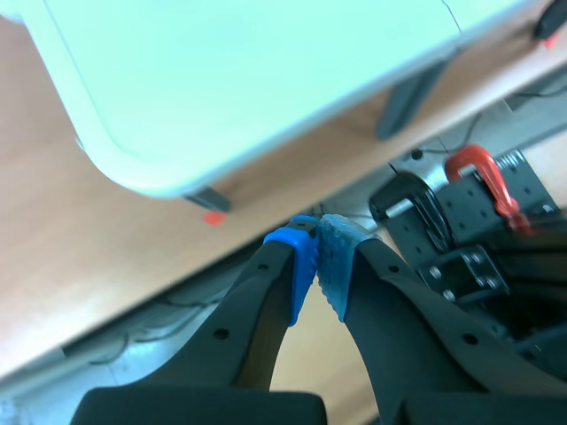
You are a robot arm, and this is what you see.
[request] Identify whichever of the red clamp at (483, 169) and the spot at (540, 343) lies farther from the camera.
[reply] the red clamp at (483, 169)
[request] The spot at (435, 62) closer than 14 centimetres to the lens? Yes or no?
[reply] no
[request] How far is the spot at (328, 173) from where the picture was taken? Measure in cm. No need to be exact.
[reply] 46 centimetres
